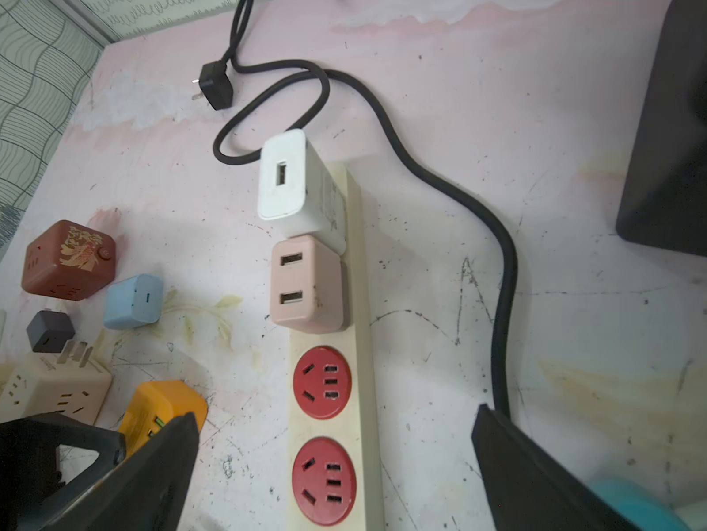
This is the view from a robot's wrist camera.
The camera sees the black plug located at (215, 89) at a depth of 293 millimetres.
The camera sees the pink charger cube located at (306, 284) at a depth of 138 millimetres.
The camera sees the surface at (413, 182) at a depth of 218 millimetres.
The camera sees the surface at (591, 130) at a depth of 187 millimetres.
The camera sees the cream power strip located at (357, 341) at a depth of 174 millimetres.
The camera sees the taller white charger located at (283, 179) at a depth of 146 millimetres.
Measured from the camera, the surface at (425, 471) is 169 millimetres away.
